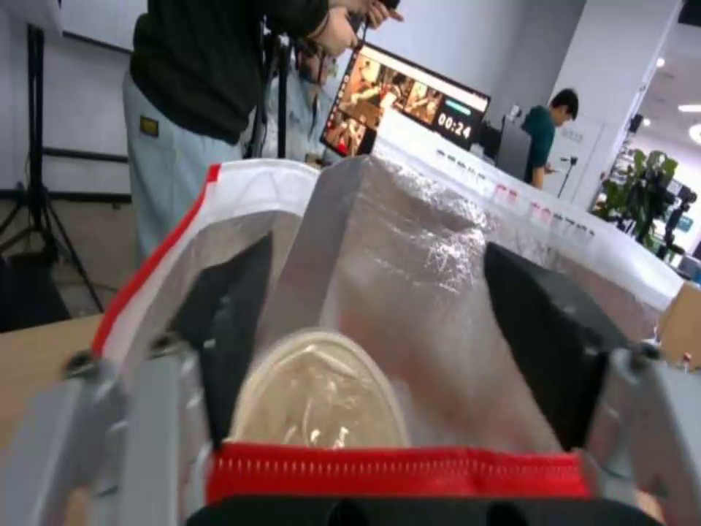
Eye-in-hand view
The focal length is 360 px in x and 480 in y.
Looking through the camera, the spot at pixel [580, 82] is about 181 inches away.
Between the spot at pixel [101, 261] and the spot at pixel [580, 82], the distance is 214 inches.
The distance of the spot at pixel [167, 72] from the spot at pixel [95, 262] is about 62 inches.
